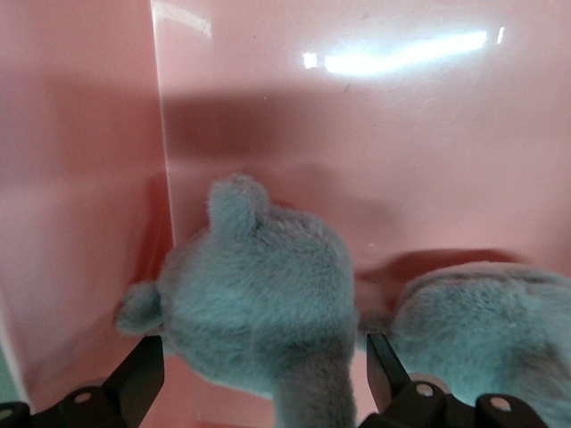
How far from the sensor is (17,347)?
10.6 centimetres

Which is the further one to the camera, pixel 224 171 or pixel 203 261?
pixel 224 171

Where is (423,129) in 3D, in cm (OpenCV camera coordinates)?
(6.3, -4.0, 16.1)

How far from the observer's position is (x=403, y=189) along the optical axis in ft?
0.56

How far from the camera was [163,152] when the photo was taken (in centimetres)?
17.6

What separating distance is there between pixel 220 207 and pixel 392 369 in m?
0.09

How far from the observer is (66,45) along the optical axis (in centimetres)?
11.2

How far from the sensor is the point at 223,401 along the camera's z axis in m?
0.24

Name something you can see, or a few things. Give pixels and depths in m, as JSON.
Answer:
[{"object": "grey plush toy", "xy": [260, 295], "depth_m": 0.131}]

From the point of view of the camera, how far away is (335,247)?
143 millimetres

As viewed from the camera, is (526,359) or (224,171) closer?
(526,359)

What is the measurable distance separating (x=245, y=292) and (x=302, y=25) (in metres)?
0.12

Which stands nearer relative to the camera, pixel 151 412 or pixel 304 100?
pixel 304 100

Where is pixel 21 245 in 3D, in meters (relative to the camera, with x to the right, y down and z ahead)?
(-0.080, 0.009, 0.103)

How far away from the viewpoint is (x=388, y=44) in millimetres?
149

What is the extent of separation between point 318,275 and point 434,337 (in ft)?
0.18

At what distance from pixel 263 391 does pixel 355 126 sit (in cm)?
12.1

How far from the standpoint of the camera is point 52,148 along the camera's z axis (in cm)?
11.0
